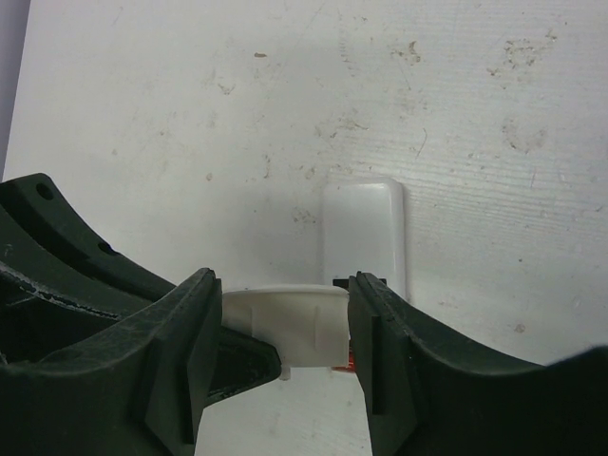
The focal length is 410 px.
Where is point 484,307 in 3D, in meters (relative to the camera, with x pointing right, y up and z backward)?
(0.108, -0.047, -0.248)

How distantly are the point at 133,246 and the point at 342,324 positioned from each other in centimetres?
34.4

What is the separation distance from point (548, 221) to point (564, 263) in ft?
0.080

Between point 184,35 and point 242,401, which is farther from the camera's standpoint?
point 184,35

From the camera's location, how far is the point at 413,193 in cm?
27.2

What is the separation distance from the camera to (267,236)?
326 millimetres

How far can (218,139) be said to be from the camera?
355mm

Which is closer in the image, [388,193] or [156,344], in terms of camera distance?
[156,344]

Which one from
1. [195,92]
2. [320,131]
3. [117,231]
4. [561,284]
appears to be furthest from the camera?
[117,231]

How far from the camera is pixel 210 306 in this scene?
10.4cm

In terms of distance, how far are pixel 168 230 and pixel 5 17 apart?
408 mm

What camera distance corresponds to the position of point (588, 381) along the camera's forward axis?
0.109 feet

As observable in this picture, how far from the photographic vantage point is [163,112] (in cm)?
39.0

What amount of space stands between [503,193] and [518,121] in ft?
0.141

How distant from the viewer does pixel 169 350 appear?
76 mm

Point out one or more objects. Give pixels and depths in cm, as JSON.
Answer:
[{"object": "small white cover", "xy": [288, 328], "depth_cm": 15.0}]

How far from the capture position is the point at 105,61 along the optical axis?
0.439 meters

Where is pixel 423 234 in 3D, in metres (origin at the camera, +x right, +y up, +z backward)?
(0.076, -0.004, -0.267)
